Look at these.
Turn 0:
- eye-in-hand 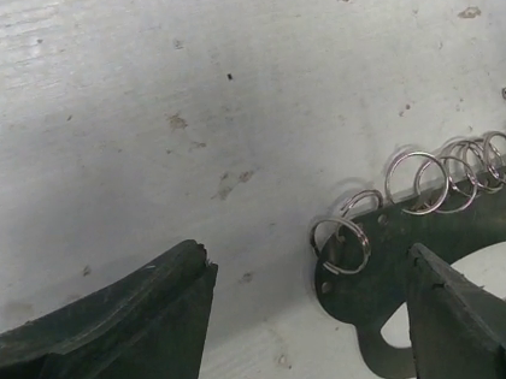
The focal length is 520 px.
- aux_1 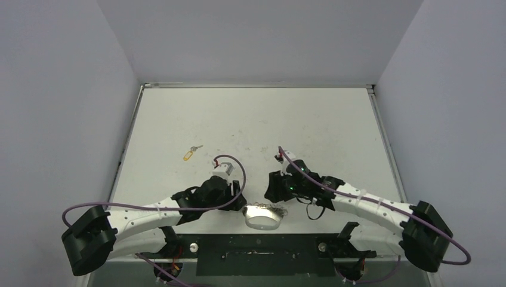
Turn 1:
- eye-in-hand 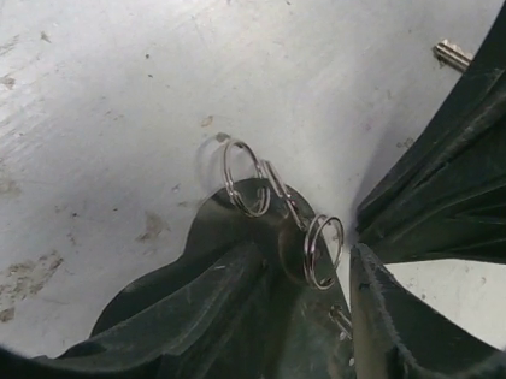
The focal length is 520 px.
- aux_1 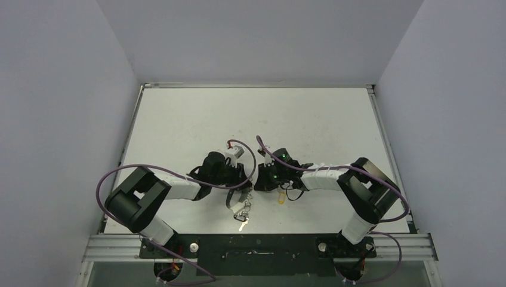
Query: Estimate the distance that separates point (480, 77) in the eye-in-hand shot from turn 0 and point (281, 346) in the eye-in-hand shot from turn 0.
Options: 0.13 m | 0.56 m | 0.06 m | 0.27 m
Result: 0.13 m
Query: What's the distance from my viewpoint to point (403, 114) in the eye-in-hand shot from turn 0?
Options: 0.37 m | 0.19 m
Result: 0.19 m
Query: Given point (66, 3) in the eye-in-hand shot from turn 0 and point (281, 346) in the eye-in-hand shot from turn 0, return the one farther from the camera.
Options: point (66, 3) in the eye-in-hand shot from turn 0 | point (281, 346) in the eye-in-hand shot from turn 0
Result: point (281, 346) in the eye-in-hand shot from turn 0
